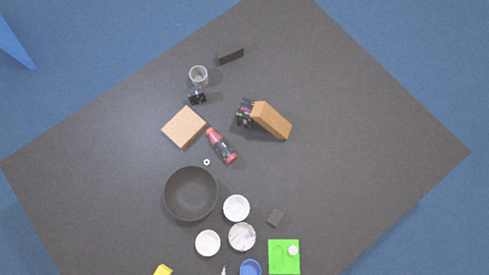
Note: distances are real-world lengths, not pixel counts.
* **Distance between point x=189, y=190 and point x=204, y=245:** 200 millimeters
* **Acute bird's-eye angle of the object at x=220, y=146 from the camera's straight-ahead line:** 36°
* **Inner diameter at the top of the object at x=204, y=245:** 80 millimeters
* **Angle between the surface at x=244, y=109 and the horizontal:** 0°
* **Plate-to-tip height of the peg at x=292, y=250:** 26 millimeters
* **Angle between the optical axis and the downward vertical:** 16°
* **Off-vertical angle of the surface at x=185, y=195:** 89°
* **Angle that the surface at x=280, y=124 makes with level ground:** 49°
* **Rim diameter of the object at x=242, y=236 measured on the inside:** 89 millimeters
